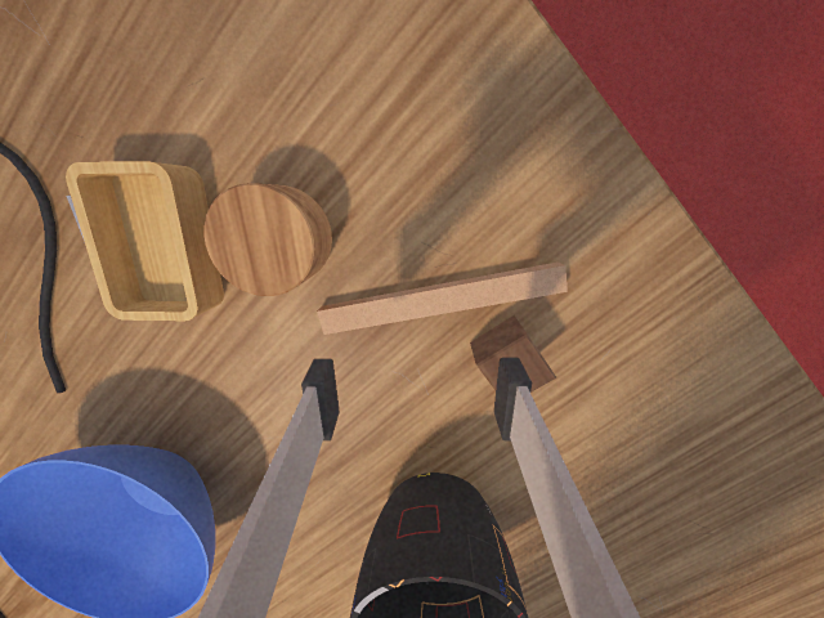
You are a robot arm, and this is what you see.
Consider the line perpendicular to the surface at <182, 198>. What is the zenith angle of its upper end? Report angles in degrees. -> Approx. 89°
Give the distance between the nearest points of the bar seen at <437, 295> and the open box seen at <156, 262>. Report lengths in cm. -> Approx. 5 centimetres
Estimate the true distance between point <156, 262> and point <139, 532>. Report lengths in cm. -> Approx. 18 centimetres
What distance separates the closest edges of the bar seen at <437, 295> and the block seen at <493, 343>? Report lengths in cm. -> Approx. 1 centimetre
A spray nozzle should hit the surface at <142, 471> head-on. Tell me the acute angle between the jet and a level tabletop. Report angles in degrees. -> Approx. 18°
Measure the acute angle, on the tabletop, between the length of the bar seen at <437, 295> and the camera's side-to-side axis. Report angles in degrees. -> Approx. 12°
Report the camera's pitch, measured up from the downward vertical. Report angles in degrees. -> Approx. 19°
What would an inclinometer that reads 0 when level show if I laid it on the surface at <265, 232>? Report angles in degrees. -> Approx. 0°
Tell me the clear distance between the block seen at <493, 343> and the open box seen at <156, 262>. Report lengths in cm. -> Approx. 13 centimetres
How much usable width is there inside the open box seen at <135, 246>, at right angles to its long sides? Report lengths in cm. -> Approx. 4 centimetres
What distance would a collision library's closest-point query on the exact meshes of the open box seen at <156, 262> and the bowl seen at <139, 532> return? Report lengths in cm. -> Approx. 7 centimetres
